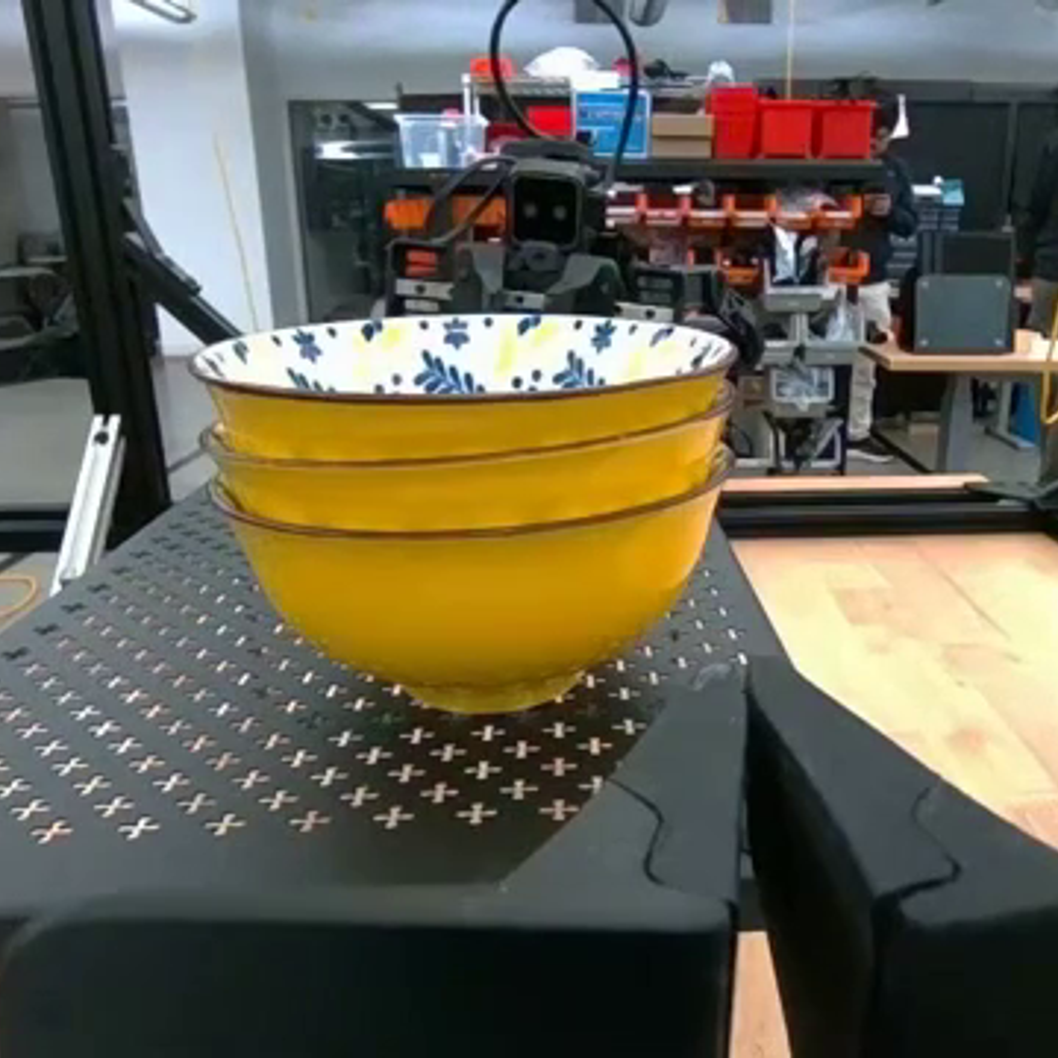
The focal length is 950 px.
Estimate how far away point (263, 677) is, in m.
0.250
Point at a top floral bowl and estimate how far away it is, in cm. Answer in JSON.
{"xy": [462, 401], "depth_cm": 17.0}
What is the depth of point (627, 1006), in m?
0.034
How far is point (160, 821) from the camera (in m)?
0.189
